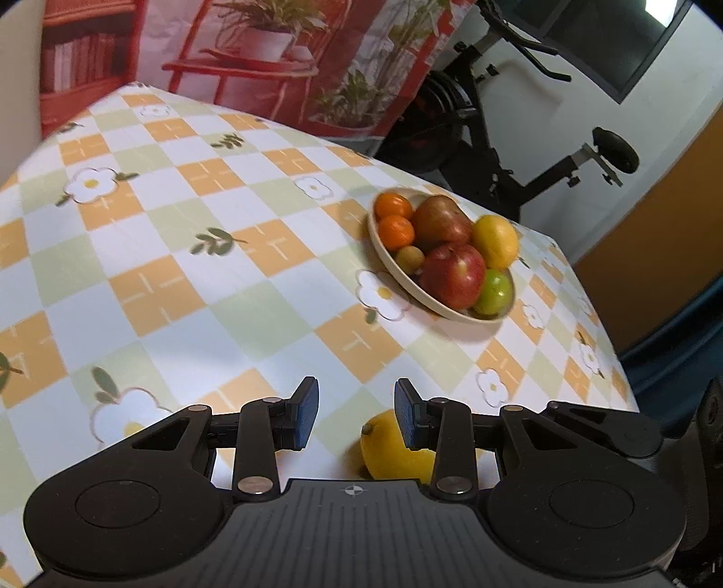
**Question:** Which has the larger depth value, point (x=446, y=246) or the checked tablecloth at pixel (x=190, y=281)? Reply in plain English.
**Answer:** Between point (x=446, y=246) and the checked tablecloth at pixel (x=190, y=281), the object deeper in the scene is point (x=446, y=246).

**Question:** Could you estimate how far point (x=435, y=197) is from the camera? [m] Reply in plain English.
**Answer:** The estimated depth of point (x=435, y=197) from the camera is 0.330 m.

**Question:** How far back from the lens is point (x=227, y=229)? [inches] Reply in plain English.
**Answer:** The distance from the camera to point (x=227, y=229) is 10.5 in.

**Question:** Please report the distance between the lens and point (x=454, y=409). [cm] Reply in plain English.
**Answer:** Looking through the camera, point (x=454, y=409) is about 9.9 cm away.

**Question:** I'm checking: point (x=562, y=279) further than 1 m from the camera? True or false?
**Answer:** False.

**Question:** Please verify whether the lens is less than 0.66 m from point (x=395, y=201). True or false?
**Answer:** True.

